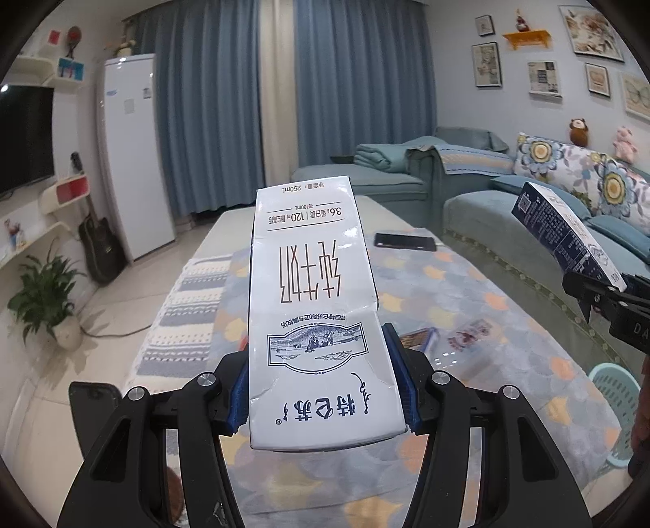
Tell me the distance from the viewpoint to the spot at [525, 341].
29.1 cm.
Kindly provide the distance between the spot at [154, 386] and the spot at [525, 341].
56.3 cm.
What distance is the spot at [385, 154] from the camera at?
151.8 cm.
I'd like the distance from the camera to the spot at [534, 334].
29.8 cm.
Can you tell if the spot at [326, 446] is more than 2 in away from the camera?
Yes.
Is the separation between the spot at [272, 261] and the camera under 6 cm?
No.
